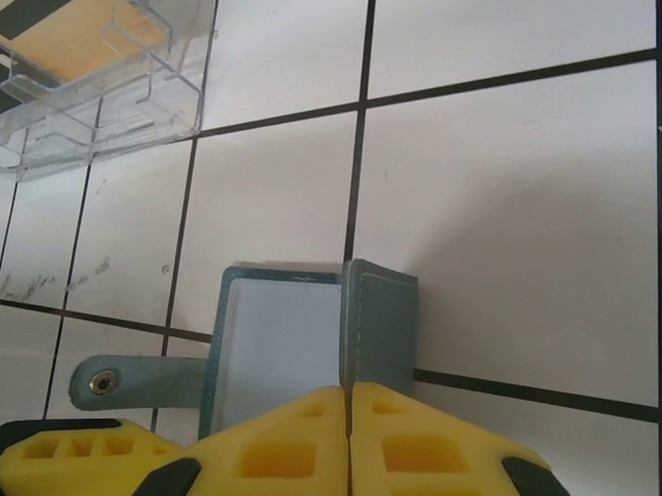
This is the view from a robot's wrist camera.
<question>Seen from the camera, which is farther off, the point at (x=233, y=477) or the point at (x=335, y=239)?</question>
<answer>The point at (x=335, y=239)</answer>
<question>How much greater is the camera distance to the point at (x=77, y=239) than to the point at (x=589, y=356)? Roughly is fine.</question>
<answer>6 in</answer>
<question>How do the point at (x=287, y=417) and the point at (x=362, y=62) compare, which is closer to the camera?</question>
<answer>The point at (x=287, y=417)</answer>
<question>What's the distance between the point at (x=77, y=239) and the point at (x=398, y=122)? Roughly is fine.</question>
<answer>9 in</answer>
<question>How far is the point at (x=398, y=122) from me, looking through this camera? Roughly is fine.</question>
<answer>7 in</answer>
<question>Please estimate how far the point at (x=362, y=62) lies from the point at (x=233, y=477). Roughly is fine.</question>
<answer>7 in</answer>
